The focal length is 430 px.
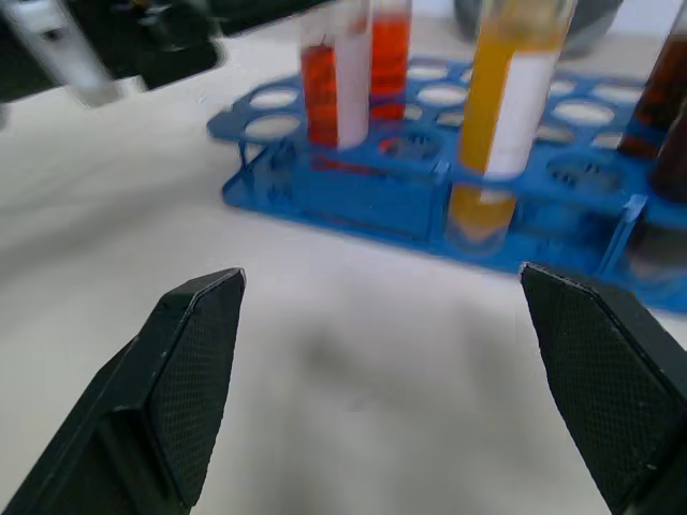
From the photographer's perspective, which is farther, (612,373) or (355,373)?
(355,373)

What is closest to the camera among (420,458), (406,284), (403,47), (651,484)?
(651,484)

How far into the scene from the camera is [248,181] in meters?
0.251

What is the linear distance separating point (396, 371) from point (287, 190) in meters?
0.130

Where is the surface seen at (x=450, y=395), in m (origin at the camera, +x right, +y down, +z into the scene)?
(0.037, 0.046, 0.140)

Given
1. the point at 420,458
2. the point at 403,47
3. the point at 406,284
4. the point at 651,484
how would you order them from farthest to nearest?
1. the point at 403,47
2. the point at 406,284
3. the point at 420,458
4. the point at 651,484

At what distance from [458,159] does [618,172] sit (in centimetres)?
6.6

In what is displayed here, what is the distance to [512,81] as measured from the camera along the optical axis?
0.151 m

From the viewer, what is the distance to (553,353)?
0.283ft

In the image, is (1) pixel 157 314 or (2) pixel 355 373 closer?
(1) pixel 157 314

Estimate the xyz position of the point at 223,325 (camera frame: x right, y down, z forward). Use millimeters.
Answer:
(-24, 14, 88)

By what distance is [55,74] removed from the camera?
0.393 ft

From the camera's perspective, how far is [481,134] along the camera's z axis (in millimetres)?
168

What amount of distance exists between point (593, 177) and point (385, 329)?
107 millimetres

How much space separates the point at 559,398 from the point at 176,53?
0.466 ft

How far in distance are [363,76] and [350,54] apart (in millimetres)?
14

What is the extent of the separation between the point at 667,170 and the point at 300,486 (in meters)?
0.169

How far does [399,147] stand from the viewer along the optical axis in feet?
0.651

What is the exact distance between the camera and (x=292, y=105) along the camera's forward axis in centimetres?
23.5

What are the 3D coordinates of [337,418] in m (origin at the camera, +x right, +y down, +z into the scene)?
(0.000, 0.053, 0.138)

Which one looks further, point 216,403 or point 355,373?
point 355,373

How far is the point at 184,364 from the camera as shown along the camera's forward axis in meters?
0.067

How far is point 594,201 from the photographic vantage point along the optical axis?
16.2 centimetres
